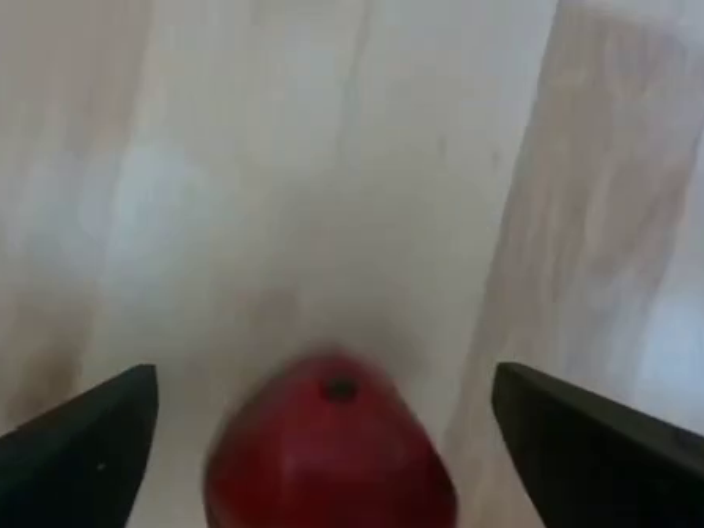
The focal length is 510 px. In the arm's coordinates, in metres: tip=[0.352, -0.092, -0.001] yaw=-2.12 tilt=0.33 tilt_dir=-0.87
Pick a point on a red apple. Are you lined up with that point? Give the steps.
Red apple: at (329, 459)
Going straight down, the gripper lands at: (335, 377)
Error right in the picture ≈ -0.005 m
Error up in the picture ≈ -0.009 m
Picture right, in the arm's axes = (cos(yaw), sin(yaw)) = (cos(-2.12), sin(-2.12)) = (-0.522, -0.853)
Picture up, in the arm's axes = (-sin(yaw), cos(yaw)) = (0.853, -0.522)
Move = error right × picture right + error up × picture up = -0.005 × (-0.522, -0.853) + (-0.009) × (0.853, -0.522) = (-0.005, 0.009) m
Goal = tip + move = (0.352, -0.092) + (-0.005, 0.009) = (0.347, -0.083) m
Distance to move = √((-0.005)² + 0.009²) = 0.010 m
Lined up (within 0.02 m)? 0.010 < 0.02, so yes
